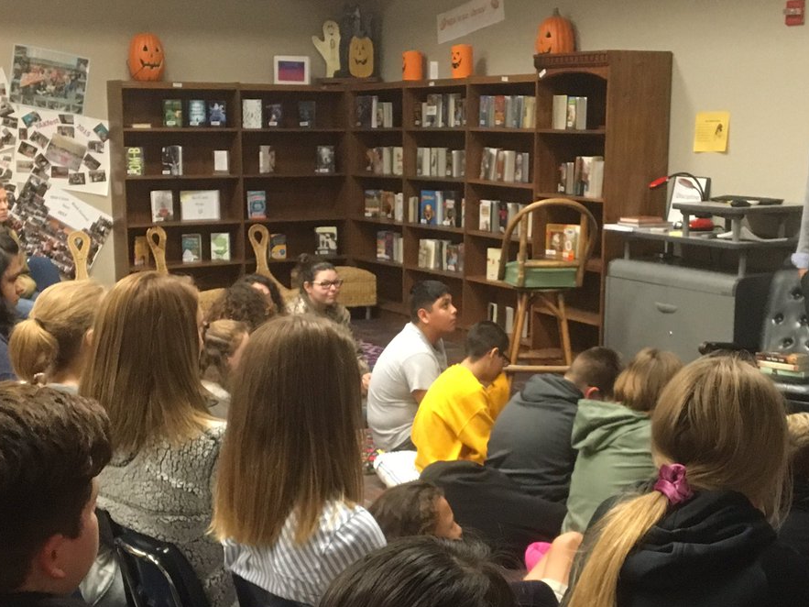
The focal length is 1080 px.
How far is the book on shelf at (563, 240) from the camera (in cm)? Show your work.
Edge pixels: (563, 224), (563, 261)
Real size ~ 22.7 cm
Size in pixels = 261 - 224 = 37 px
Depth = focal length * real size / size in pixels = 1080 * 22.7 / 37 = 662.6 cm
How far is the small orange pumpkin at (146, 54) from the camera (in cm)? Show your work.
Edge pixels: (146, 32), (146, 82)
Real size ~ 36.1 cm
Size in pixels = 82 - 32 = 50 px
Depth = focal length * real size / size in pixels = 1080 * 36.1 / 50 = 779.8 cm
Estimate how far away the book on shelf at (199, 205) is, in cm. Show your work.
Edge pixels: (179, 205), (220, 205)
Real size ~ 30.9 cm
Size in pixels = 220 - 179 = 41 px
Depth = focal length * real size / size in pixels = 1080 * 30.9 / 41 = 814.0 cm
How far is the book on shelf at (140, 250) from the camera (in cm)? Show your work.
Edge pixels: (141, 235), (141, 270)
Real size ~ 26.4 cm
Size in pixels = 270 - 235 = 35 px
Depth = focal length * real size / size in pixels = 1080 * 26.4 / 35 = 814.6 cm
